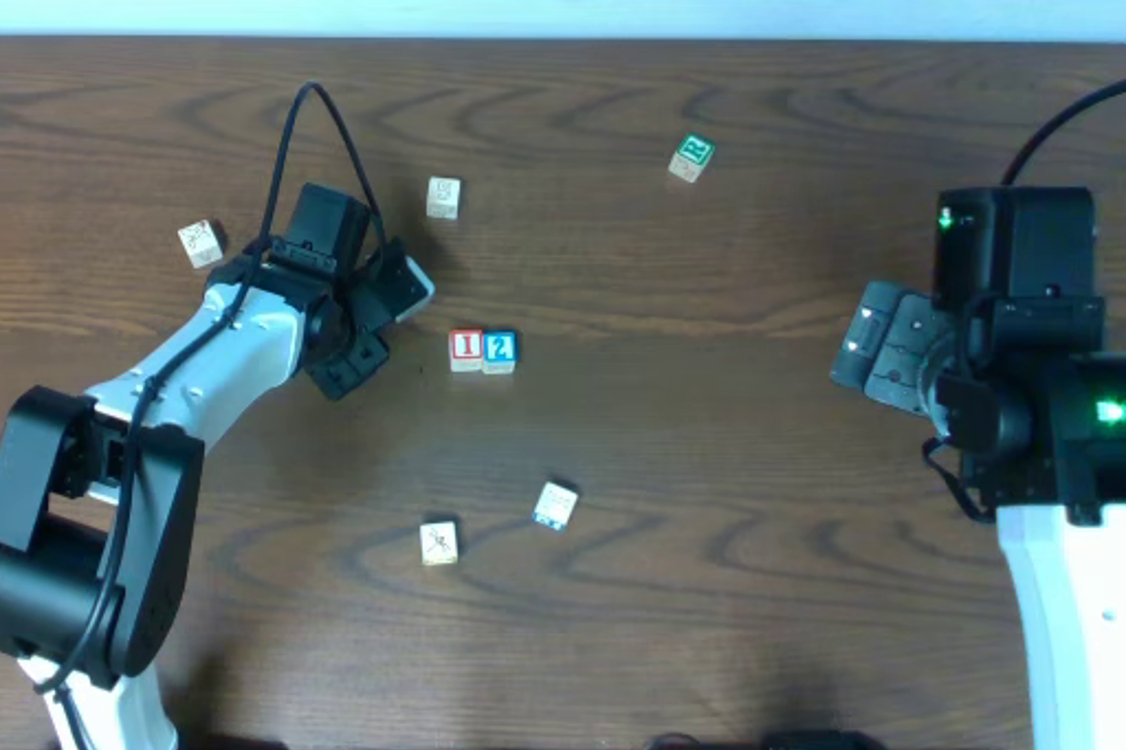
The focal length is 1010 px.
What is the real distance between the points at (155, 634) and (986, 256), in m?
0.441
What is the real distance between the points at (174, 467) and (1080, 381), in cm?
38.7
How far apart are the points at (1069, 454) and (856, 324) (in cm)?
22.5
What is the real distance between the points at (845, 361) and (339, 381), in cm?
40.1
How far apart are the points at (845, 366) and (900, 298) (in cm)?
5.4
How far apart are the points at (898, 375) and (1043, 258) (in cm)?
14.9
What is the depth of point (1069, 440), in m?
0.391
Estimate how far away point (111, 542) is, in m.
0.475
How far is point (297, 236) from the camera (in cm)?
72.5
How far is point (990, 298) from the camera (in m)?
0.461
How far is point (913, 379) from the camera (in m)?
0.579
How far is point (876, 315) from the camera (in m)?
0.600
